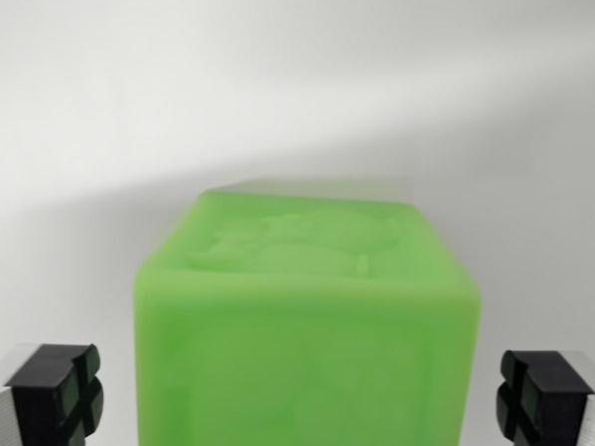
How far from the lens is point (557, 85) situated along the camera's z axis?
0.380 ft

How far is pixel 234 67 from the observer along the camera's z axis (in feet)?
0.383

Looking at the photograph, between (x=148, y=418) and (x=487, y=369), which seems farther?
(x=487, y=369)

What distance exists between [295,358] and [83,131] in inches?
3.12

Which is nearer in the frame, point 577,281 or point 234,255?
point 234,255

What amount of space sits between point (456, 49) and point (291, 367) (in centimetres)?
8.0

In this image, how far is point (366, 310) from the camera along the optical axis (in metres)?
0.075

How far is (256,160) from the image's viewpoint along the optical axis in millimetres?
123

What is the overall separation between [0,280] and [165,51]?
0.074 m

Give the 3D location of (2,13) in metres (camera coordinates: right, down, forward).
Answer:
(-0.066, -0.047, 0.115)

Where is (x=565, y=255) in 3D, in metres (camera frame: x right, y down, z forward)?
(0.068, 0.008, 0.127)

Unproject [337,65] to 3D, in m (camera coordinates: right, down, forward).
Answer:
(0.009, -0.036, 0.116)

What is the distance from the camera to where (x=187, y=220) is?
0.105m

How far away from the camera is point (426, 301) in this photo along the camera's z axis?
0.242 ft

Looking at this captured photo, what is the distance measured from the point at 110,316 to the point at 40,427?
0.046m

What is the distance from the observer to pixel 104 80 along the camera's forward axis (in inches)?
4.67

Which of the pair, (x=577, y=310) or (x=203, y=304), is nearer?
(x=203, y=304)

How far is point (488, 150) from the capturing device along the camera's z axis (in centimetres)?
12.0

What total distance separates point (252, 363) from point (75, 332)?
79mm

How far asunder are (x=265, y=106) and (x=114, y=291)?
62 mm

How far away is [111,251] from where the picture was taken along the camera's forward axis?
0.427ft
